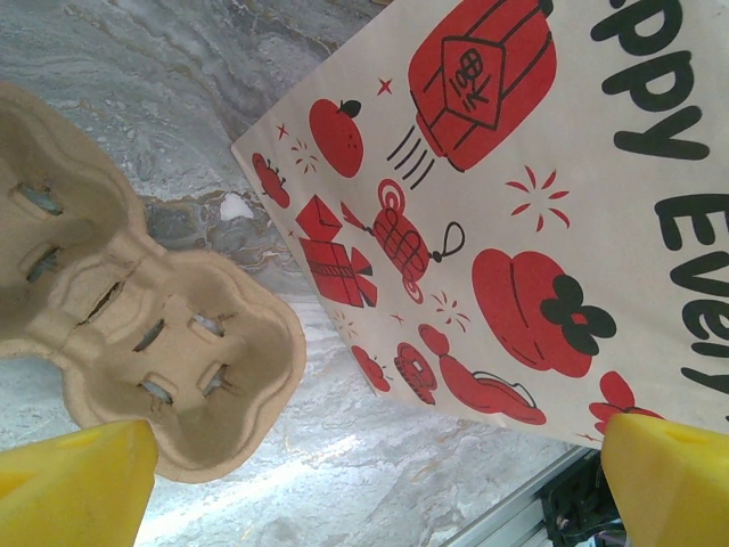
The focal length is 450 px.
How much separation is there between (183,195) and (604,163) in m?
0.23

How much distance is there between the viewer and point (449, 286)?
0.21 metres

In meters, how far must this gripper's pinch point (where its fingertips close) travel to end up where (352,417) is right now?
0.24

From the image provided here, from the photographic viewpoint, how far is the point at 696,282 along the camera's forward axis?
12.7cm

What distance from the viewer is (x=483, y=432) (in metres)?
0.40

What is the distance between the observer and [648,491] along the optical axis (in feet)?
0.26

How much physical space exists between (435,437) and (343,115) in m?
0.28

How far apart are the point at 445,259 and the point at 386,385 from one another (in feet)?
0.48

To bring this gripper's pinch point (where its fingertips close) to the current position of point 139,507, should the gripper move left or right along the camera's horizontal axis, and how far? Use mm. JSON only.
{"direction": "left", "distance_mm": 48}

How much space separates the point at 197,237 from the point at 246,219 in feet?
0.11

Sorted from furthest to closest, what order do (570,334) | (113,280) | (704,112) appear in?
(113,280)
(570,334)
(704,112)

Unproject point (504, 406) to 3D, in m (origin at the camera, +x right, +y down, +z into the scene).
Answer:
(0.068, 0.067, 0.227)

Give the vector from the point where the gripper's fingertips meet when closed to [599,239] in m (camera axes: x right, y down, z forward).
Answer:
(0.072, -0.046, 0.050)

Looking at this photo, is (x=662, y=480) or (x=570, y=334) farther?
(x=570, y=334)

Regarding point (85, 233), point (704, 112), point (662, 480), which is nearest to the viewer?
point (662, 480)

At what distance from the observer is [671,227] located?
125mm

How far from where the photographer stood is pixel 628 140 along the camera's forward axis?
0.403 feet

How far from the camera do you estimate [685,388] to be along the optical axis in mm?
146

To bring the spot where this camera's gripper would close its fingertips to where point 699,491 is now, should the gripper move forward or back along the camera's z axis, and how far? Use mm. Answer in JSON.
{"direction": "back", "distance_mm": 26}

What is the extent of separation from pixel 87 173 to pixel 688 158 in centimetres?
23.4

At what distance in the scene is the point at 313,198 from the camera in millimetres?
256

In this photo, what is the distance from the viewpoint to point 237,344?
27.4cm

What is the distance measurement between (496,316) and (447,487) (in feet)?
0.79

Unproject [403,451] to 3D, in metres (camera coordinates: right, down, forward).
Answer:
(0.027, 0.140, 0.351)

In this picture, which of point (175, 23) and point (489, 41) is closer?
point (489, 41)

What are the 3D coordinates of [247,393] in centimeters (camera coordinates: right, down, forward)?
(-6.8, 6.7, 24.9)

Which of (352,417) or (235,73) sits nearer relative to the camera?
(235,73)
